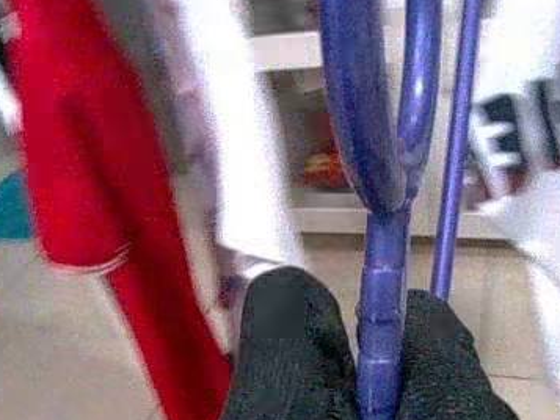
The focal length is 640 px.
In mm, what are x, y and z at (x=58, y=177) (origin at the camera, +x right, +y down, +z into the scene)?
(-169, -24, 496)

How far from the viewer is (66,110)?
1.566 ft

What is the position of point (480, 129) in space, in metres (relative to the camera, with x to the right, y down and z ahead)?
(0.192, -0.077, 0.612)

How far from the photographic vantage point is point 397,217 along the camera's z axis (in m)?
0.076

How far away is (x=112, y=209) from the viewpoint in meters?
0.530

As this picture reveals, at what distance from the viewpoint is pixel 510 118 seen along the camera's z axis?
1.932 feet

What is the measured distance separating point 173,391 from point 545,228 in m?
0.427

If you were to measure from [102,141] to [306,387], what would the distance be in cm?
47.2

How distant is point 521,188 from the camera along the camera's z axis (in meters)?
0.615

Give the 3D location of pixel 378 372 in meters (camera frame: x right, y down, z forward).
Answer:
(0.011, 0.019, 0.072)

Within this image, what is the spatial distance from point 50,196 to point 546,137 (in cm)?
43.1

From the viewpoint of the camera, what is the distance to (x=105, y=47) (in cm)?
50.7

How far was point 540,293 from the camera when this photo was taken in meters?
0.662

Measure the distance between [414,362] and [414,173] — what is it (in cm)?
2.5

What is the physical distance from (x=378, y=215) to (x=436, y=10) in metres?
0.034

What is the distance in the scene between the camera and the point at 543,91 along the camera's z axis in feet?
1.839

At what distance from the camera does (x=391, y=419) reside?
0.229ft
